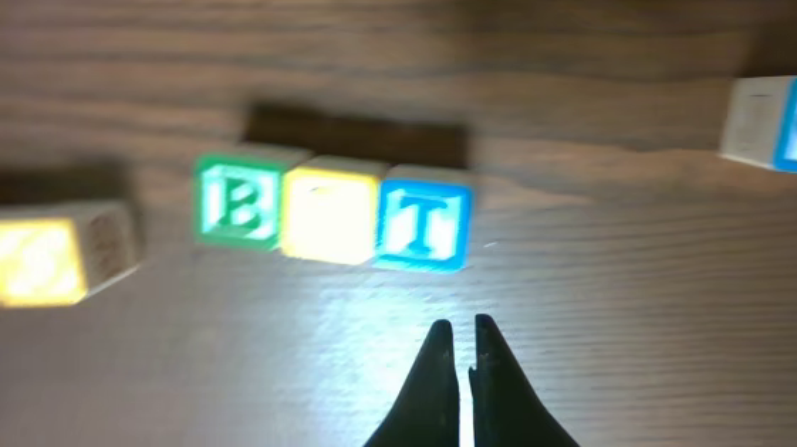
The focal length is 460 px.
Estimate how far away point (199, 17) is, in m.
0.17
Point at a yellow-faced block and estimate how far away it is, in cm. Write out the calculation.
Location: (330, 207)
Edge pixels: (283, 202), (375, 215)
Size in pixels = sqrt((375 - 283)**2 + (215 - 202)**2) = 93 px
Real size ~ 3.1 cm
Distance from the camera = focal length * real size / size in pixels = 460 * 3.1 / 93 = 15.3 cm
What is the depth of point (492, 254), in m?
0.19
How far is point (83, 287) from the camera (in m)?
0.16
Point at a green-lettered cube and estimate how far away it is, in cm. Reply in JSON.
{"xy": [237, 175], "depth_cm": 15.1}
